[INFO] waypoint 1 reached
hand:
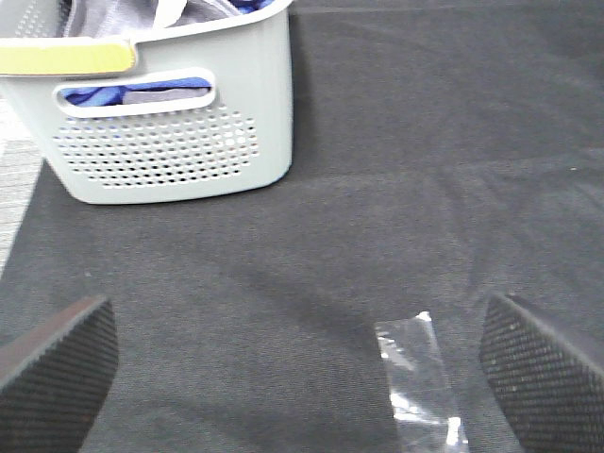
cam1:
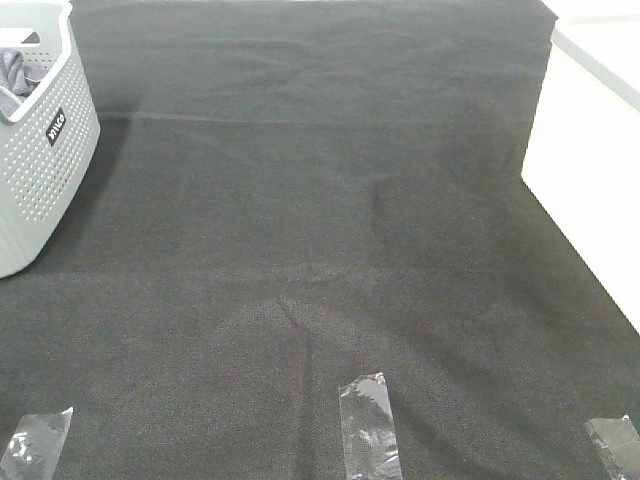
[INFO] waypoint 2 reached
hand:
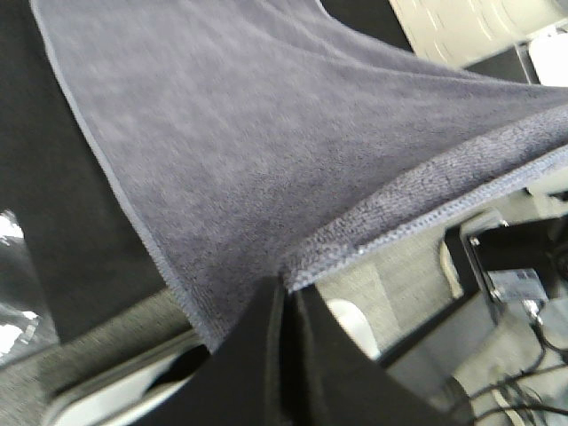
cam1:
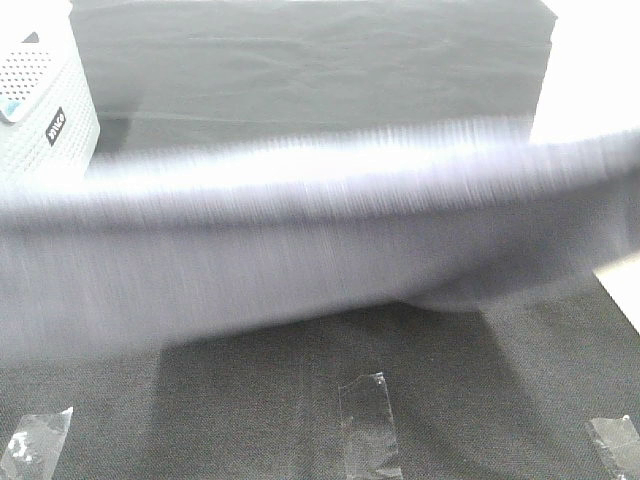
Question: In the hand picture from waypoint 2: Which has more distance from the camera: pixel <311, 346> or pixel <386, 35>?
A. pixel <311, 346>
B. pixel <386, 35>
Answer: B

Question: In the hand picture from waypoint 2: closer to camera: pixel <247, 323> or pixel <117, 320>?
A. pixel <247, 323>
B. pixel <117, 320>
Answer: A

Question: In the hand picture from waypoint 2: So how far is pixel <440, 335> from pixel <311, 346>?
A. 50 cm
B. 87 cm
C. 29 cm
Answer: A

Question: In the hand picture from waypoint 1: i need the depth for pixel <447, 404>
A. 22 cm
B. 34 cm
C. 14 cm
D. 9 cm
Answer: B

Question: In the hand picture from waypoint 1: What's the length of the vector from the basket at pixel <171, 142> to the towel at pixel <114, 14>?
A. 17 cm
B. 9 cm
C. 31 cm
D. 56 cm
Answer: A

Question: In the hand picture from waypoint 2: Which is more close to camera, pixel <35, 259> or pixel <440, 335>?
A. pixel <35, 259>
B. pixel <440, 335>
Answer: A

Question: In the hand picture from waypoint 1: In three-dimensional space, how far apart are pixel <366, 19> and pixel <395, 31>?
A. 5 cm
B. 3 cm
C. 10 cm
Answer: A

